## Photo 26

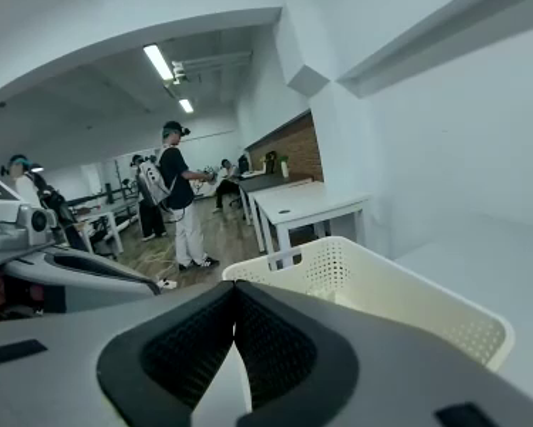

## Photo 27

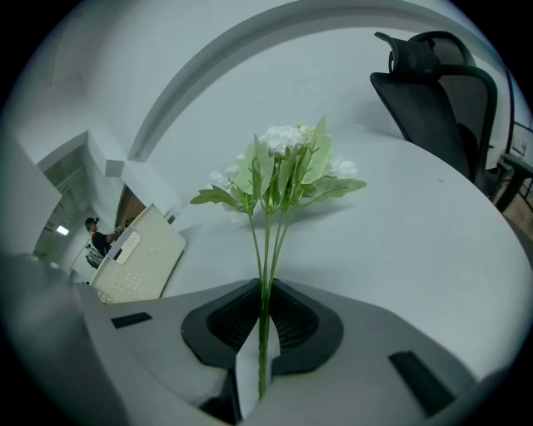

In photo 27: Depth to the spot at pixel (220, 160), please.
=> I'd say 92.5 centimeters.
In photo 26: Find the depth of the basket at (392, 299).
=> It's 32.9 centimeters away.
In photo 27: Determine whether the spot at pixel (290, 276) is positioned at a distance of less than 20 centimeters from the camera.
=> yes
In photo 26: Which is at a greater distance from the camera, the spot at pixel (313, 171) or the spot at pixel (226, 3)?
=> The more distant is the spot at pixel (313, 171).
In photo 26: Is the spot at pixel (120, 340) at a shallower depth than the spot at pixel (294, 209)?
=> yes
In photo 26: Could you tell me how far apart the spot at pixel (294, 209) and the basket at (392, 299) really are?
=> My estimate is 91.1 centimeters.
